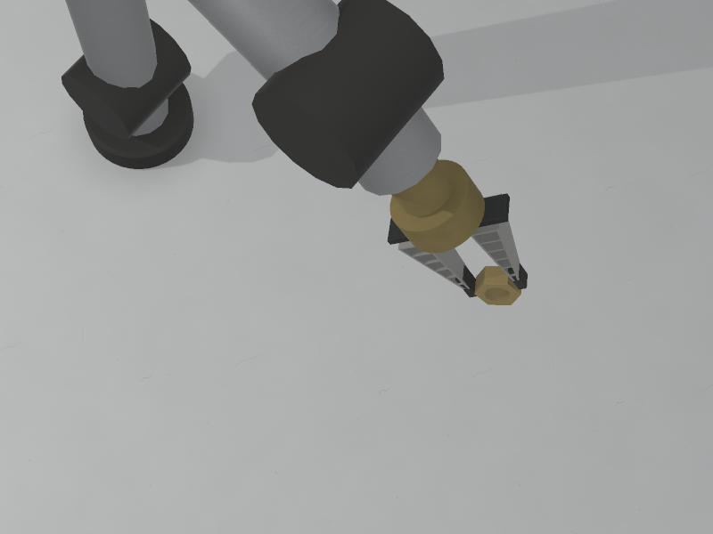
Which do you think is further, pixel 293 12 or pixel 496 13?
pixel 496 13

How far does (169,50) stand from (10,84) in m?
0.23

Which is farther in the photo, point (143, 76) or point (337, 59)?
point (143, 76)

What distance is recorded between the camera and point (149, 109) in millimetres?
1024

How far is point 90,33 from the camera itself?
0.91m

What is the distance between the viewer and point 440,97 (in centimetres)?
116.2

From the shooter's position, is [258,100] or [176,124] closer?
[258,100]

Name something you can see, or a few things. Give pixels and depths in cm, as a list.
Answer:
- nut (495,287): 83.8 cm

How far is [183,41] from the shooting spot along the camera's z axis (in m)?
1.17

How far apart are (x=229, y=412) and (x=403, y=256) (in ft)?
0.78

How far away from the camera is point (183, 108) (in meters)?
1.10

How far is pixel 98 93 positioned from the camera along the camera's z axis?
985mm

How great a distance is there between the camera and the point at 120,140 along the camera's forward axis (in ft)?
3.56

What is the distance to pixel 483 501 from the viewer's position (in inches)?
40.06

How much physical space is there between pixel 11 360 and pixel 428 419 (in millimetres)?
412

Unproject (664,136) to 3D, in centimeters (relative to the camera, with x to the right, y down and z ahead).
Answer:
(33.5, -14.2, 115.9)

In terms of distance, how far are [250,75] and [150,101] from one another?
17.0 cm

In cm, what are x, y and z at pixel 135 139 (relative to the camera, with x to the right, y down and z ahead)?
(-22.6, -13.1, 108.8)
